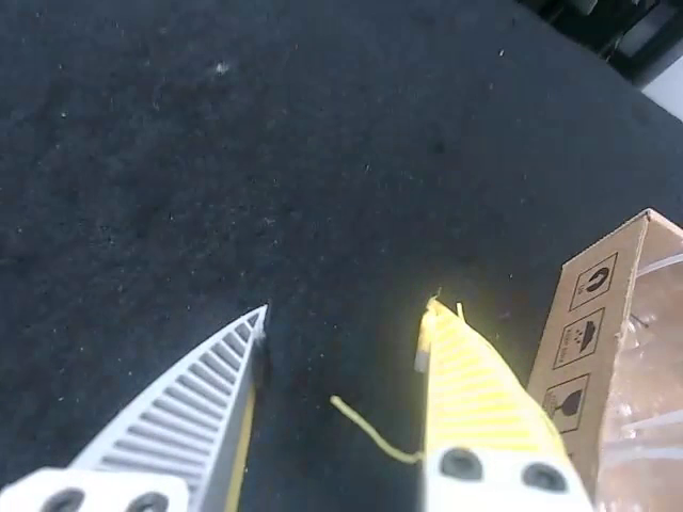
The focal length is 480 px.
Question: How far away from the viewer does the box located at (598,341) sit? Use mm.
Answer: Estimated at 182 millimeters.

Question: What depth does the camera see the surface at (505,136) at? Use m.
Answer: Maybe 0.281 meters.

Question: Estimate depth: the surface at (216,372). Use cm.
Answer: Around 10.4 centimeters.

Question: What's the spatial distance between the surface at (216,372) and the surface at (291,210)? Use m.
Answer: They're about 0.118 meters apart.

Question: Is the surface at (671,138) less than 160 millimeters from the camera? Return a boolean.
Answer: False

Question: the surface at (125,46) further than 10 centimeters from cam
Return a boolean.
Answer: True

